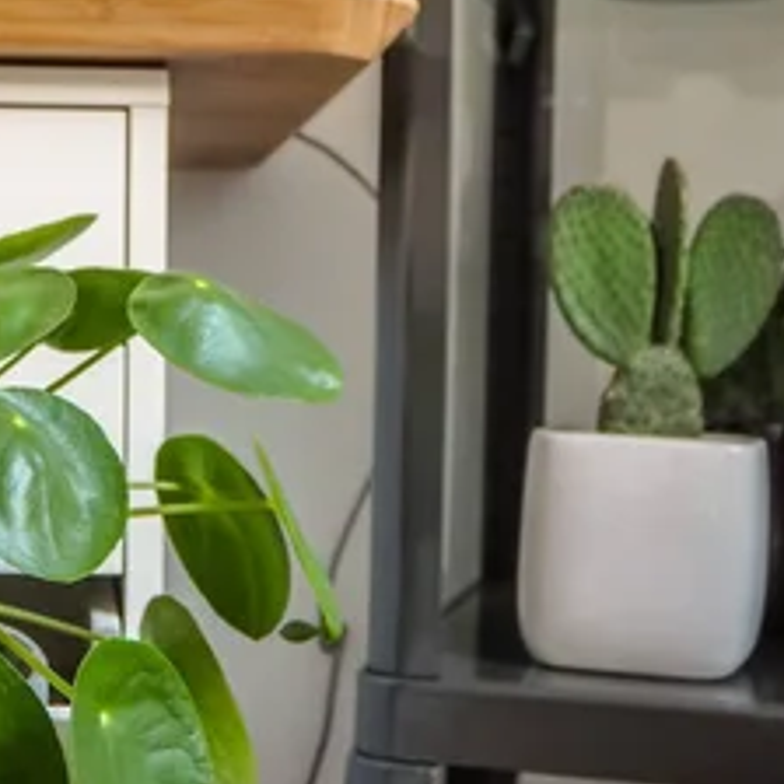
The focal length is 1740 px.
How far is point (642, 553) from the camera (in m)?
0.96
